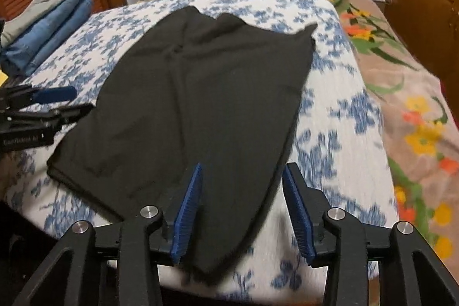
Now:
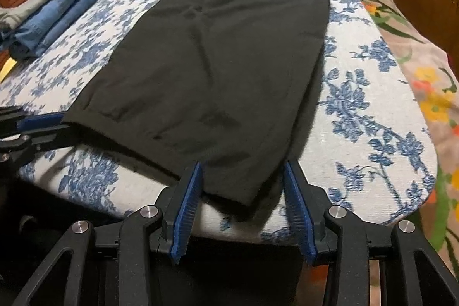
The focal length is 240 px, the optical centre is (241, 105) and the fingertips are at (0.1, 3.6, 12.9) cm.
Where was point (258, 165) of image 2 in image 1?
[226, 236]
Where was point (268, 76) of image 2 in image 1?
[243, 136]
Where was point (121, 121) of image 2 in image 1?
[100, 176]
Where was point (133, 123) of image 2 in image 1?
[111, 178]
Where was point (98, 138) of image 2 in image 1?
[77, 185]
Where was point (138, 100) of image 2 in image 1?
[117, 154]
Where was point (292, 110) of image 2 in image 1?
[263, 177]
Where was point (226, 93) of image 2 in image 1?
[200, 153]
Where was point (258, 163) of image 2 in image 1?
[226, 233]
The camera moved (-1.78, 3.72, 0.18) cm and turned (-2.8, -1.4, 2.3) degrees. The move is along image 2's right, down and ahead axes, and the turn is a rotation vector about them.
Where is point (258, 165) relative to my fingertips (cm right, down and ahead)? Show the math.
Same point in image 1: (226, 236)
Lens distortion: too large to triangulate
Estimated depth ≈ 12.0 cm
Right of the camera = (x - centre x) × depth / focal length = (258 - 241) × 12.0 / 240 = 0.8 cm
Down from the camera = (y - centre y) × depth / focal length = (165 - 105) × 12.0 / 240 = 3.0 cm
From the fingertips = (right, down, depth) - fingertips = (0.8, 3.0, 12.0) - (0.1, 3.6, 12.9) = (0.7, -0.6, -0.9) cm
If I closed now, would that point be between the fingertips? yes
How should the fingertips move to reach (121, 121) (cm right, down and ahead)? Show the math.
Same point in image 1: (100, 176)
Lens distortion: too large to triangulate
Estimated depth ≈ 15.6 cm
Right of the camera ≈ -8.6 cm
Down from the camera ≈ 1.1 cm
From the fingertips = (right, down, depth) - fingertips = (-8.6, 1.1, 15.6) - (0.1, 3.6, 12.9) = (-8.7, -2.5, 2.7) cm
If I closed now, would that point be between the fingertips? no
